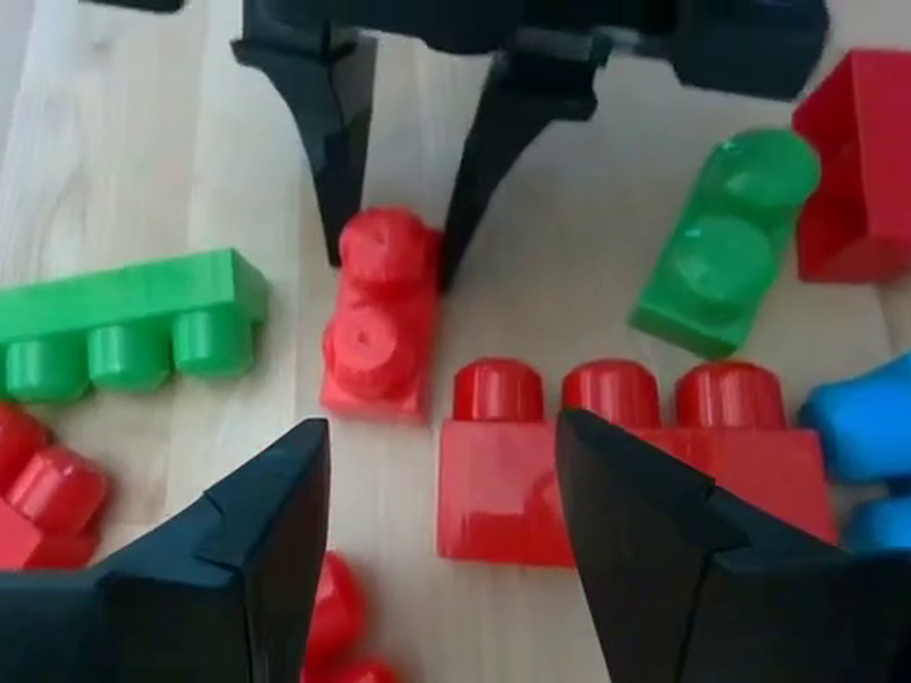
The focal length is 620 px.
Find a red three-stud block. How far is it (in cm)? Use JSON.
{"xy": [10, 494], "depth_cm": 19.4}
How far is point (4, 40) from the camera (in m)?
0.300
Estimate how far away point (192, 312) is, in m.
0.201
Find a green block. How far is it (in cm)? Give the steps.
Pixel: (718, 264)
Edges: (680, 344), (784, 129)
Size in the image = sqrt((784 - 680)**2 + (344 - 129)**2) = 239 px
True size ~ 6.6 cm
Distance = focal length * true size / size in the image = 620 * 6.6 / 239 = 17.1 cm
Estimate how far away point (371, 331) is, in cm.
17.6
